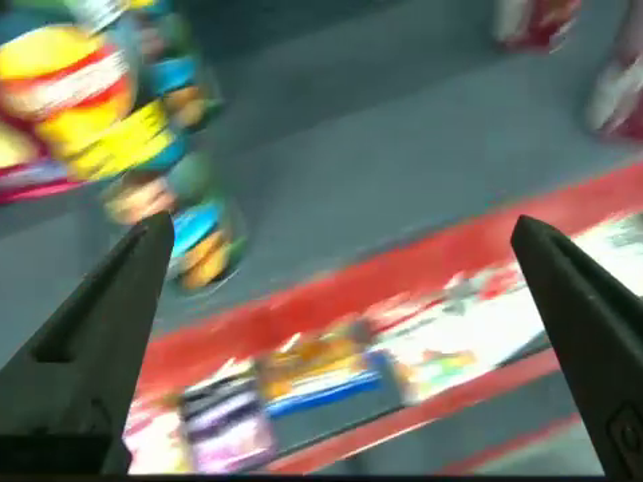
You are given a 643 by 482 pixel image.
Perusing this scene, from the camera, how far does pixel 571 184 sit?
0.304 m

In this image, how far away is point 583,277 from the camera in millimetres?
97

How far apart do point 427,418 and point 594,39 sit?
515 mm

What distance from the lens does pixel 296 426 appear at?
61.8 centimetres

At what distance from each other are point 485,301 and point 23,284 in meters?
0.587

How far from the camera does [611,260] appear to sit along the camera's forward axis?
2.271ft

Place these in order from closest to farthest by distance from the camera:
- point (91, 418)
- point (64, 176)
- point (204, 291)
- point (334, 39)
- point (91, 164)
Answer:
point (91, 418) < point (91, 164) < point (204, 291) < point (64, 176) < point (334, 39)

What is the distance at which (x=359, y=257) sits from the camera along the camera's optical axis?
0.290 metres

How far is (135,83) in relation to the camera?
0.182 meters

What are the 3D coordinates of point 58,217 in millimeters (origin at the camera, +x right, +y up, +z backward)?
(-219, 19, -358)

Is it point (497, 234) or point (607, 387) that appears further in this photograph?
point (497, 234)

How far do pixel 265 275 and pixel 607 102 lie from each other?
27.5 cm

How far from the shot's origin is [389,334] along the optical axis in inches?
25.64

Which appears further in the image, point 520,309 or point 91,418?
point 520,309

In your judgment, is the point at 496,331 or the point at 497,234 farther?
the point at 496,331

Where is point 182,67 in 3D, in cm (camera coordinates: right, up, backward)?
(-11.2, 14.0, -35.2)

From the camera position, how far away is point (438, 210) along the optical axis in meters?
0.303

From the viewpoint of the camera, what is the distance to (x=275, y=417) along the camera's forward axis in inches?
24.59

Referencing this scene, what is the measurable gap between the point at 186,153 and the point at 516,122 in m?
0.261

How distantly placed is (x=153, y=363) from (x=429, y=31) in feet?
1.303

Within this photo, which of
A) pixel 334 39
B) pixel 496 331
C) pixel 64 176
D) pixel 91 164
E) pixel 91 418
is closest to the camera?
pixel 91 418

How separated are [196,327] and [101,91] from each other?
0.156m

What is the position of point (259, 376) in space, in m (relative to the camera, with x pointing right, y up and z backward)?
(-0.094, -0.205, -0.650)
